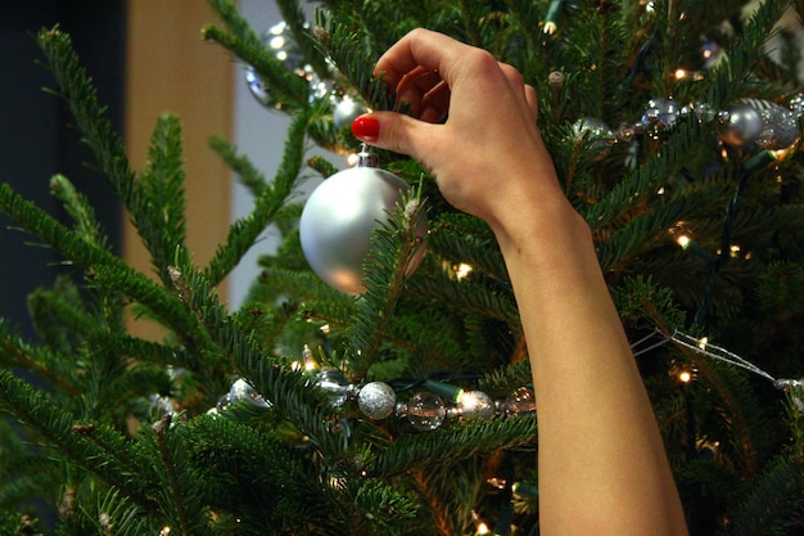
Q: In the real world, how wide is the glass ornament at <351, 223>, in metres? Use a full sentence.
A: The real width of the glass ornament at <351, 223> is roughly 0.071 m.
